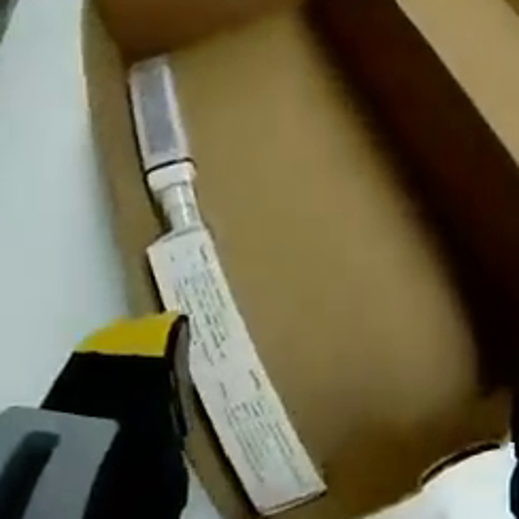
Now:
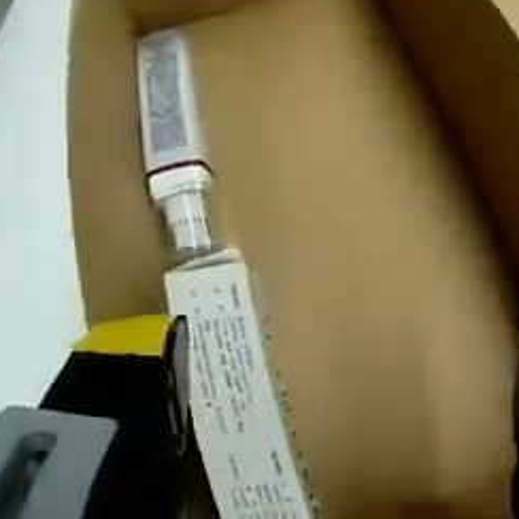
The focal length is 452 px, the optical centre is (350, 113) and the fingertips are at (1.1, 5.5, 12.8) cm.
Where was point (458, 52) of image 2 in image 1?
[394, 67]
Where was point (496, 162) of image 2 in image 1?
[433, 155]
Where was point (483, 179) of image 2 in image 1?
[424, 171]
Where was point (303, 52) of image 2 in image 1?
[266, 72]
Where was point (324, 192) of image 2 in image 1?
[290, 182]
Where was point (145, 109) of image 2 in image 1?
[140, 121]
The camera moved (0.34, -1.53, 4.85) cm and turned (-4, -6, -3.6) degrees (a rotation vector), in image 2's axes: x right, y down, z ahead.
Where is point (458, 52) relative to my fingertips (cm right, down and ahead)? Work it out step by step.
Match in image 1: (394, 67)
Lens distortion: too large to triangulate
Depth by eye ≈ 19.1 cm
Right of the camera ≈ 4.7 cm
Down from the camera ≈ -2.7 cm
From the fingertips = (right, down, depth) − fingertips = (4.7, -2.7, 19.1) − (1.1, 5.5, 12.8) = (3.6, -8.2, 6.3) cm
Between the fingers? no
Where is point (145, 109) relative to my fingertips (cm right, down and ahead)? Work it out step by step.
Match in image 1: (140, 121)
Lens distortion: too large to triangulate
Depth by eye ≈ 19.7 cm
Right of the camera ≈ -9.6 cm
Down from the camera ≈ -0.2 cm
From the fingertips = (right, down, depth) − fingertips = (-9.6, -0.2, 19.7) − (1.1, 5.5, 12.8) = (-10.7, -5.7, 6.9) cm
Between the fingers? no
